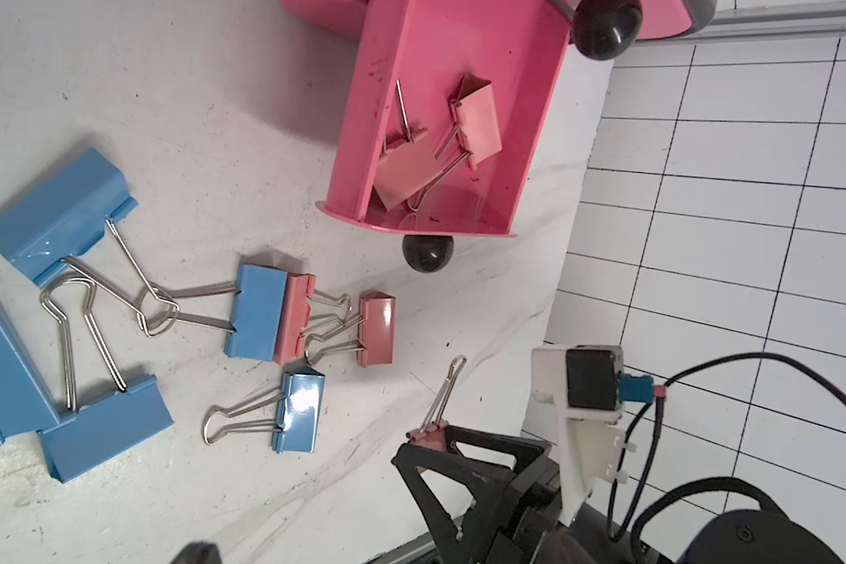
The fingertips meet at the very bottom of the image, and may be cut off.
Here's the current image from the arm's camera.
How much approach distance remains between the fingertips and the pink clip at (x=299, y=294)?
0.210 meters.

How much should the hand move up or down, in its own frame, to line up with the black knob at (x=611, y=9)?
Up: 0.087 meters.

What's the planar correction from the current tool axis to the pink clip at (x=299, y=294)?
Left: 0.038 meters; down: 0.062 meters.

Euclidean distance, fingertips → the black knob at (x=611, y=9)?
0.236 meters.

